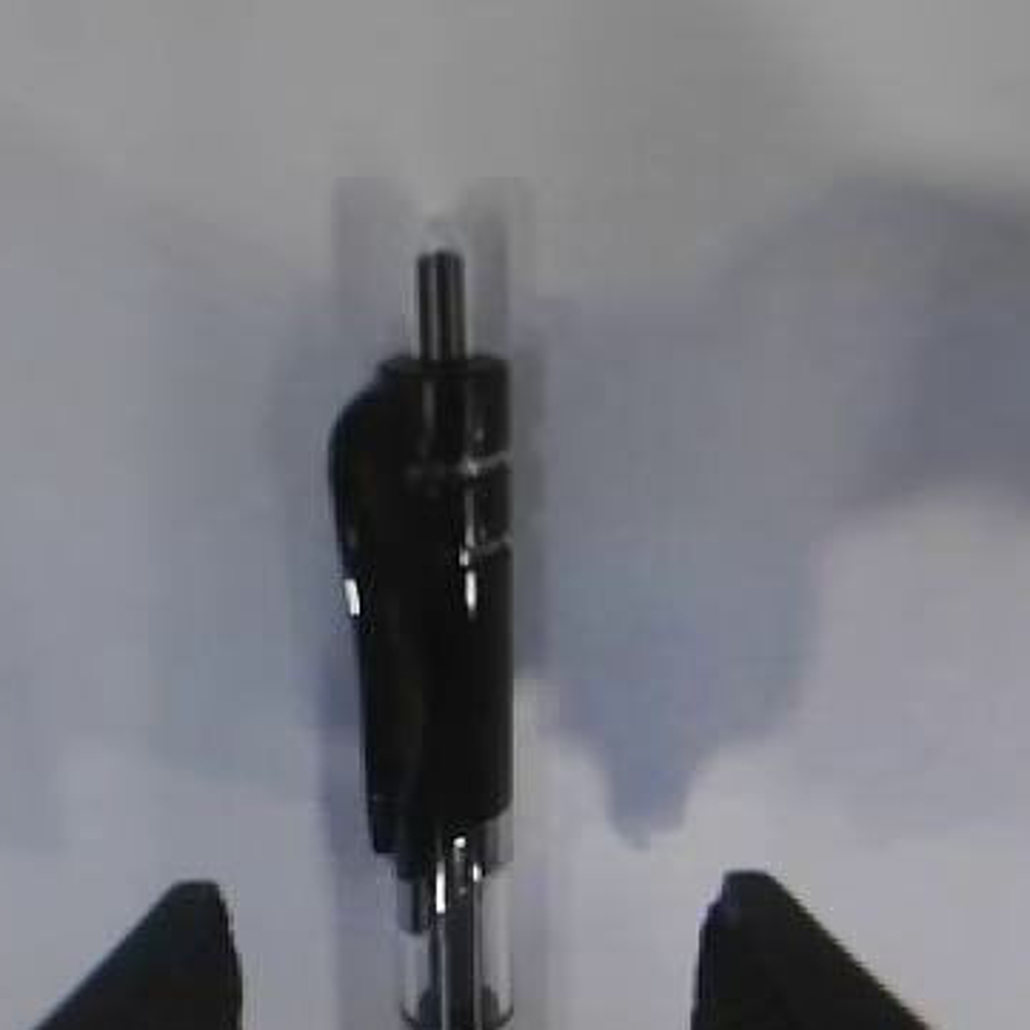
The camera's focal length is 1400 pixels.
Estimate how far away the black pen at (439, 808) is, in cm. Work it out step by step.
Real span: about 1.3 cm
Edges: (370, 810), (510, 806)
Span in the image = sqrt((510 - 370)^2 + (810 - 806)^2) = 140 px
Distance from the camera = focal length * real span / span in the image = 1400 * 1.3 / 140 = 13.0 cm
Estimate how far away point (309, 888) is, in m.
0.14
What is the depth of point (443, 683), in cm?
12.7
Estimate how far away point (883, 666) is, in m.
0.14
